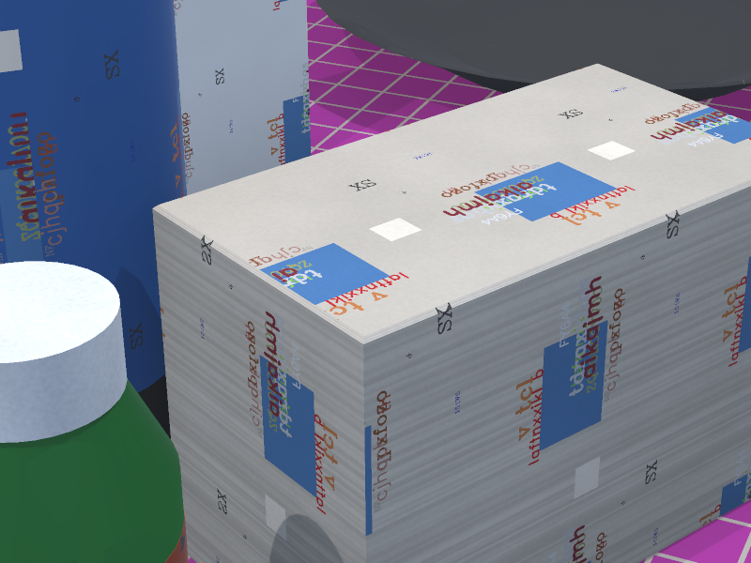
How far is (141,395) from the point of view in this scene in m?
0.32

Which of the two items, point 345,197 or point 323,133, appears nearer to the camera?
point 345,197

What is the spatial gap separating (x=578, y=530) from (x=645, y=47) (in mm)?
309

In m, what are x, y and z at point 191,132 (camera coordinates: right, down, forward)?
(-0.054, -0.044, 0.482)

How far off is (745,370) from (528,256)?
0.07 m

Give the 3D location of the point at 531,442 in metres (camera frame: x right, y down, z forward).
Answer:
(0.028, 0.029, 0.297)

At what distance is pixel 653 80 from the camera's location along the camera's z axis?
56.2 centimetres

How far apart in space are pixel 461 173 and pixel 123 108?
0.216ft

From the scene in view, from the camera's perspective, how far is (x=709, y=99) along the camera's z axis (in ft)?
1.83

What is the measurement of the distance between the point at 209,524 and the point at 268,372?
52 millimetres

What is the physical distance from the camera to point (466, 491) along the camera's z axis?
11.42 inches

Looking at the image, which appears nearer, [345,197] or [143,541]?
[143,541]

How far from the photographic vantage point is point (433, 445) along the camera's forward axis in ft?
0.92

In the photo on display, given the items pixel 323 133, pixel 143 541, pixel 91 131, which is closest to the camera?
pixel 143 541

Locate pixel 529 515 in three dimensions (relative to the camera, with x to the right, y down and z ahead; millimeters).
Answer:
(29, 44, 305)

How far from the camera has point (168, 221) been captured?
300 millimetres

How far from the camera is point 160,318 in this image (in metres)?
0.32

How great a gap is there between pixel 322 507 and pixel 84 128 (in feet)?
0.26

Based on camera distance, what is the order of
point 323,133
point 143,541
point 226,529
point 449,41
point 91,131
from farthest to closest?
1. point 449,41
2. point 323,133
3. point 226,529
4. point 91,131
5. point 143,541

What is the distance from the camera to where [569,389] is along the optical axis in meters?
0.30

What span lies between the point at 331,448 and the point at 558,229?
0.06 metres

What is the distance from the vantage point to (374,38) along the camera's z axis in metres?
0.55

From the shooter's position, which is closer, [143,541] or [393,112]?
[143,541]
